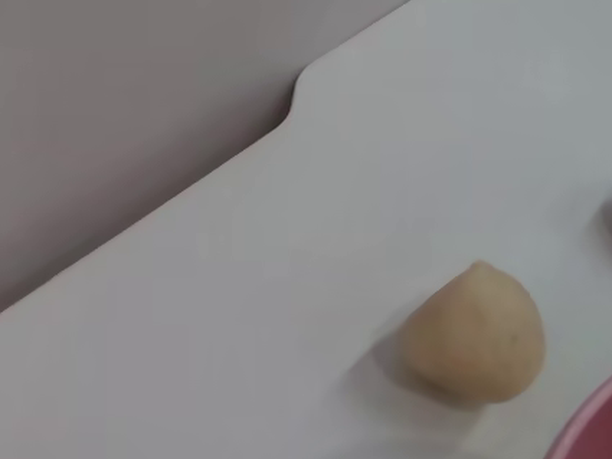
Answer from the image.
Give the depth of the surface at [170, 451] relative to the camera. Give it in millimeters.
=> The camera is 341mm from the surface at [170, 451].
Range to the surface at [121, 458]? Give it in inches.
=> Its depth is about 13.2in.
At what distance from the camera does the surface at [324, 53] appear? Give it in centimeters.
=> Maybe 52.7cm.
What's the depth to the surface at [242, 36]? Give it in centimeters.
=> The surface at [242, 36] sits about 44.3cm away.
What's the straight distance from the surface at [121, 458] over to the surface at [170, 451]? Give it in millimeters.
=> 19mm or so.
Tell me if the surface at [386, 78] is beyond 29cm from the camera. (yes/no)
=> yes
